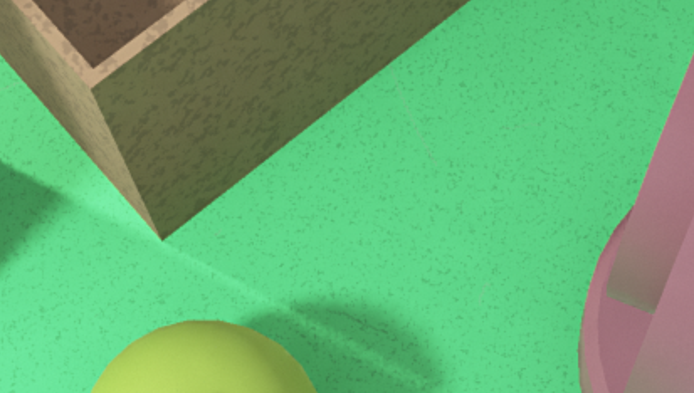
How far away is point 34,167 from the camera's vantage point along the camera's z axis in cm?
58.8

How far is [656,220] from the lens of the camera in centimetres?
37.5

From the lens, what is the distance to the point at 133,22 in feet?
1.980

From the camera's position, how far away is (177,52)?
0.482 metres

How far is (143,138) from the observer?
50.8cm

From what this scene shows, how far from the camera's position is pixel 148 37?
46.9 cm
